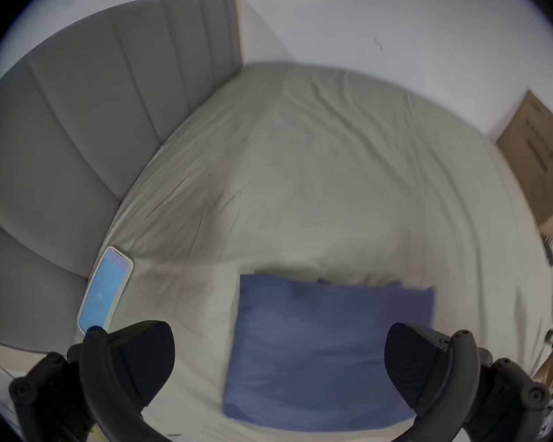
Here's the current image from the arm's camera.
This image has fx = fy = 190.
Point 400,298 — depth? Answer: 8.2 inches.
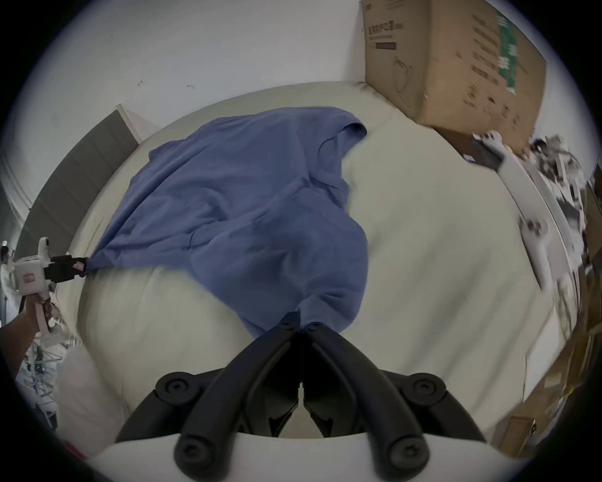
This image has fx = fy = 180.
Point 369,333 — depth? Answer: 5.1 inches.
